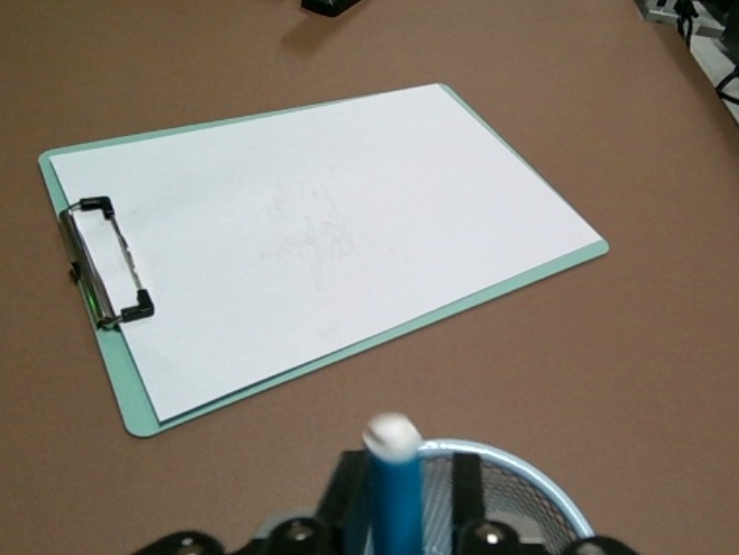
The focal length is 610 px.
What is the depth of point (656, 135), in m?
0.542
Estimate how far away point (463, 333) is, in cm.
34.6
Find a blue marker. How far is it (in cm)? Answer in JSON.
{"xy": [392, 440], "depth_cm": 15.7}
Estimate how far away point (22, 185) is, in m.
0.359
